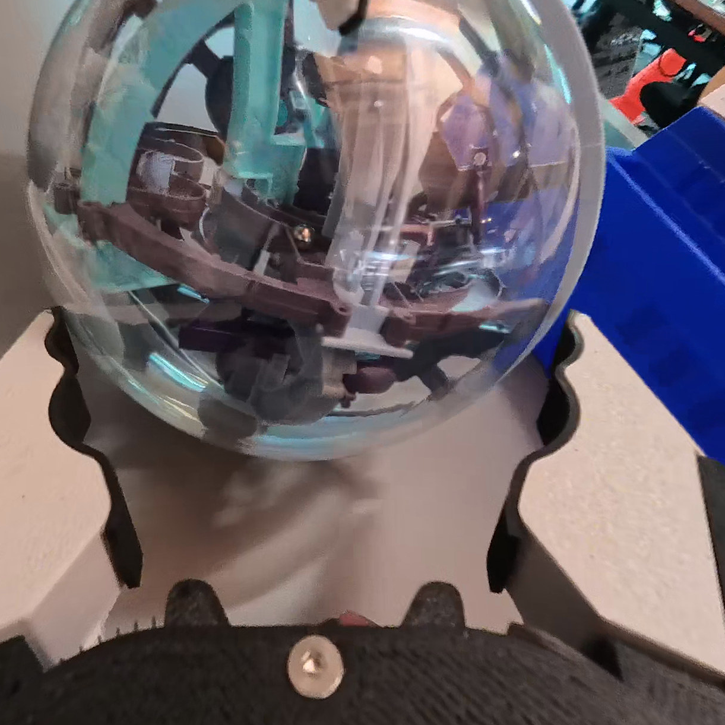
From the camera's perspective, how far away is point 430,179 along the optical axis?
0.098 meters

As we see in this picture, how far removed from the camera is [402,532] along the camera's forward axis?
19.9 cm

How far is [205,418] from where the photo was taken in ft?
0.379

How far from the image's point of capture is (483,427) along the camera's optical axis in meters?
0.249

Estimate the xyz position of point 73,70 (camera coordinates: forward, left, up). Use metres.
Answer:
(0.094, 0.062, 0.063)

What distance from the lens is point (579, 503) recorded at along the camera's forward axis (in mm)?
76

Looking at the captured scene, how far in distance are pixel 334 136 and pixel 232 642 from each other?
85mm

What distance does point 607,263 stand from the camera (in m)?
0.246

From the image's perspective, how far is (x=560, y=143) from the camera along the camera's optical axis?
0.107 meters

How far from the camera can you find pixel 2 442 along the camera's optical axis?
0.075m

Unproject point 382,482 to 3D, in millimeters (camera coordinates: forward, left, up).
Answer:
(207, -7, -50)

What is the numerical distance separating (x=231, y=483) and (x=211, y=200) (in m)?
0.117

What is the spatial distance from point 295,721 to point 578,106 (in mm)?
120

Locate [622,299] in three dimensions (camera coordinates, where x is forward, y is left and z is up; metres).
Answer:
(0.242, -0.123, 0.031)

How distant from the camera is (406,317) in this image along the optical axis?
10.5 centimetres
